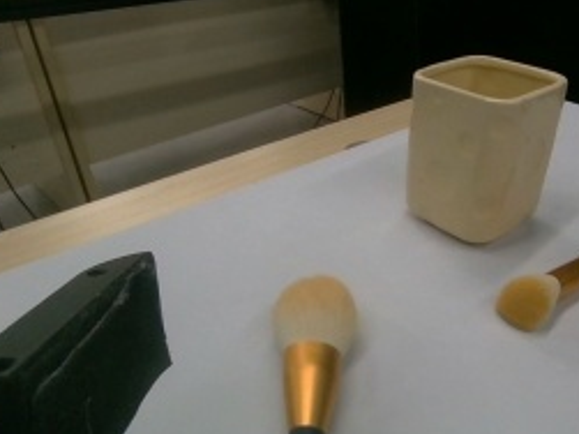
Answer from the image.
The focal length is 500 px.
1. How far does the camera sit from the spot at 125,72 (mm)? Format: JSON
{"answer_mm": 1460}
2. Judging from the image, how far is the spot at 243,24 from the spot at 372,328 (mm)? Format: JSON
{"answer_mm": 1462}
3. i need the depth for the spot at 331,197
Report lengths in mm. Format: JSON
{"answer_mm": 415}
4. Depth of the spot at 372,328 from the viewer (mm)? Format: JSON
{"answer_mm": 286}
